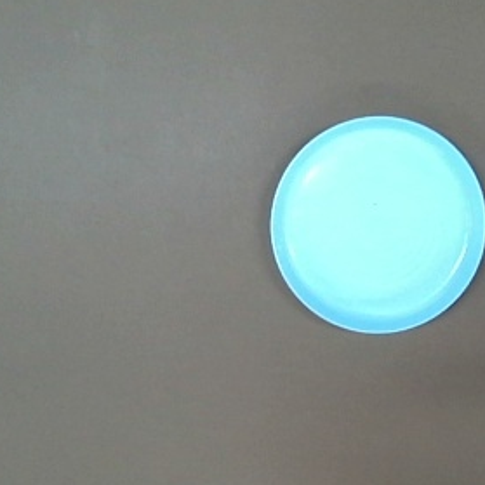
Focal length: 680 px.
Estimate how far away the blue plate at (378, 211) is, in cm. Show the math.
Actual span ≈ 18.6 cm
Edge pixels: (378, 117), (378, 332)
Span in pixels = 332 - 117 = 215 px
Depth = focal length × actual span / span in pixels = 680 × 18.6 / 215 = 58.8 cm
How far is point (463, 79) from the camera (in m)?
0.574
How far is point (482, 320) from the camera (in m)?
0.612
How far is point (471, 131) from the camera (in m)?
0.581
